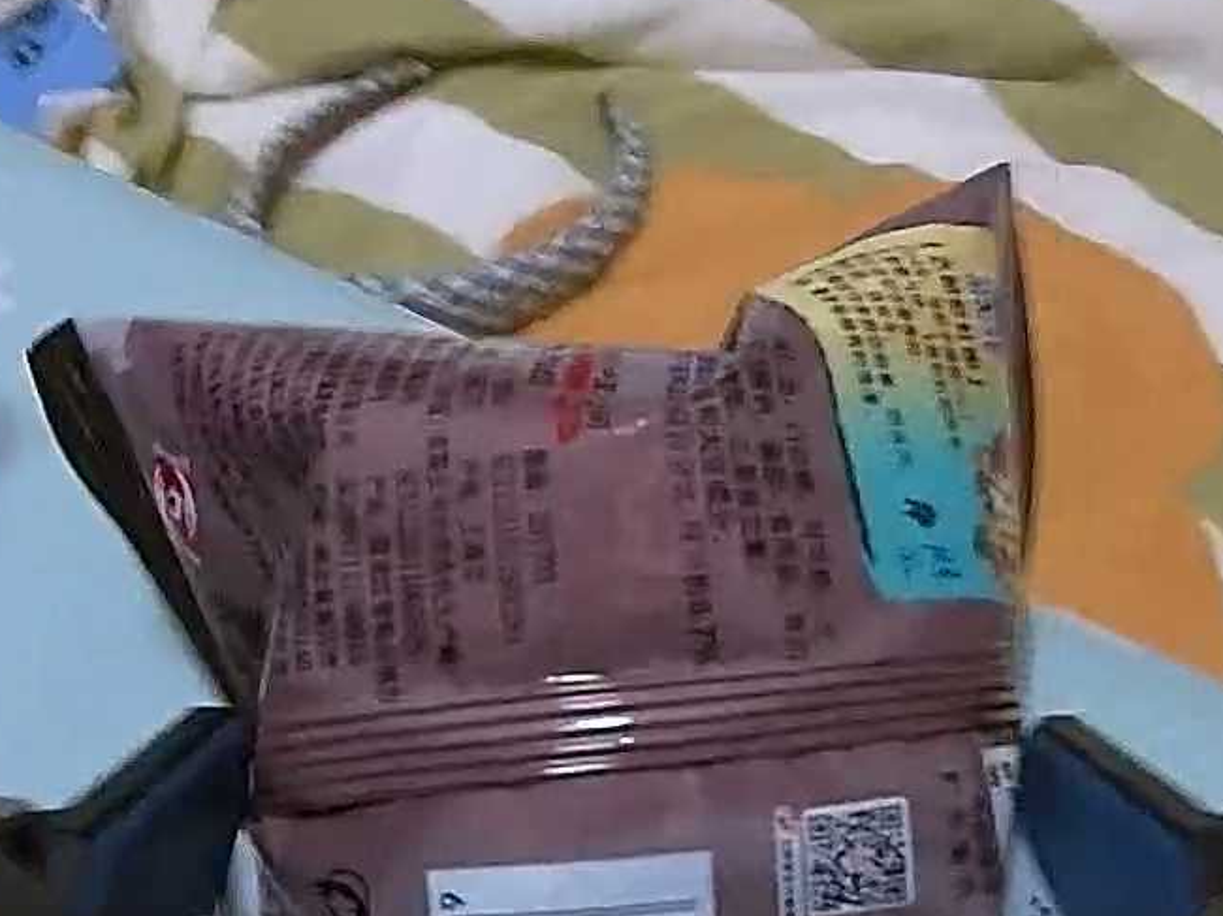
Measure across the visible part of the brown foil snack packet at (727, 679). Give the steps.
Actual span ≈ 6.5 cm
Edges: (251, 759), (1021, 630)
Span in the image = √((1021 − 251)² + (759 − 630)²) = 781 px
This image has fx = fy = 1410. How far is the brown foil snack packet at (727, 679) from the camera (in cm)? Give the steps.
Depth = focal length × actual span / span in the image = 1410 × 6.5 / 781 = 11.7 cm
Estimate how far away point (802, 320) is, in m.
0.119
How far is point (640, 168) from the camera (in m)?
0.502
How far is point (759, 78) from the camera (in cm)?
53.7
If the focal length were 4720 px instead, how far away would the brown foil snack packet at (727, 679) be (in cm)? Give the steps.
Depth = focal length × actual span / span in the image = 4720 × 6.5 / 781 = 39.3 cm
